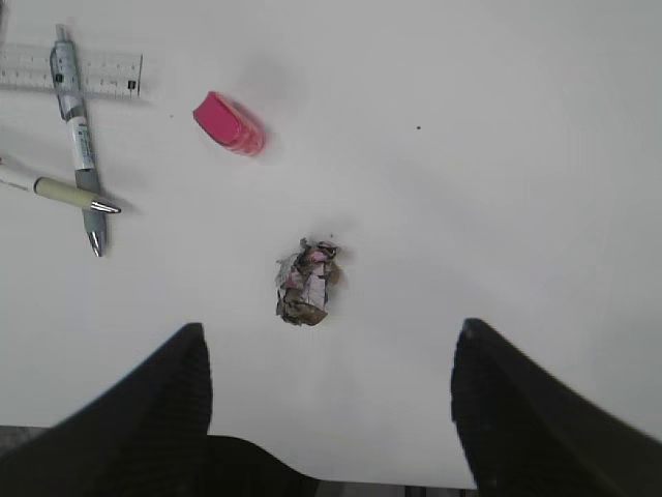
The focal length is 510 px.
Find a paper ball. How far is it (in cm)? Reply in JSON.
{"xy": [305, 283], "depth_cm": 28.7}
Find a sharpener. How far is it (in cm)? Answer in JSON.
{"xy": [230, 123], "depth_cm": 27.6}
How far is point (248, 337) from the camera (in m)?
0.32
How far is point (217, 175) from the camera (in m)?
0.32
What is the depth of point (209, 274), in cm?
31.9
